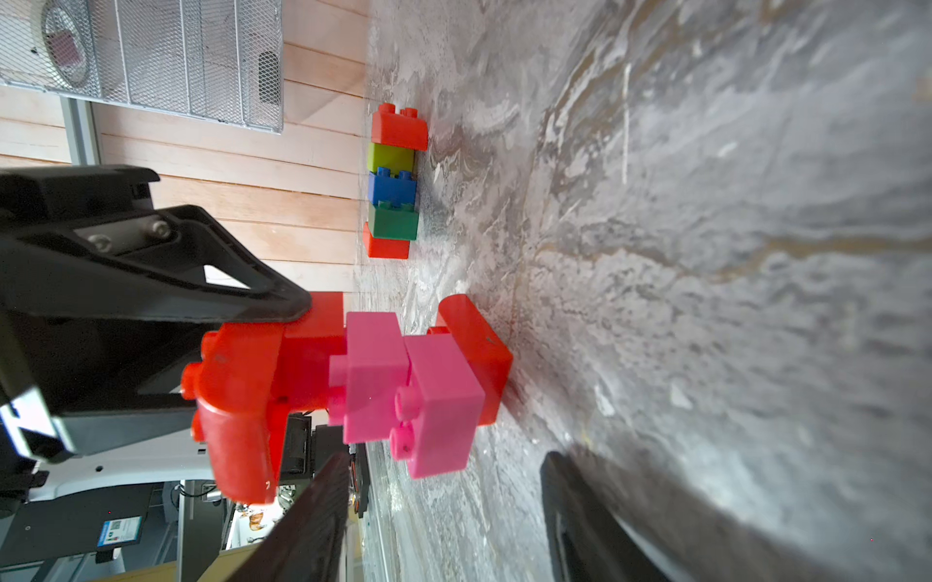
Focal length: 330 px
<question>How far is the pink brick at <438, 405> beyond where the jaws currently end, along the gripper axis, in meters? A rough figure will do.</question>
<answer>Around 0.01 meters forward.</answer>
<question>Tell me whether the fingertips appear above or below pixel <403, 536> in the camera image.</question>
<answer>The fingertips appear above pixel <403, 536> in the camera image.</answer>
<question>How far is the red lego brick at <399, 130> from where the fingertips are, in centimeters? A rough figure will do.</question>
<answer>Something like 20 centimeters.</answer>
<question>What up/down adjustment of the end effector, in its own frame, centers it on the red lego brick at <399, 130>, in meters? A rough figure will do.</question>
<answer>Move 0.08 meters up.</answer>
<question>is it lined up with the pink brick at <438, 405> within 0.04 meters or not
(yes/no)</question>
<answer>yes</answer>
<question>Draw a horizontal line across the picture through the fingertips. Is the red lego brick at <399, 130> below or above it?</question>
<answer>The red lego brick at <399, 130> appears above the fingertips in the picture.</answer>
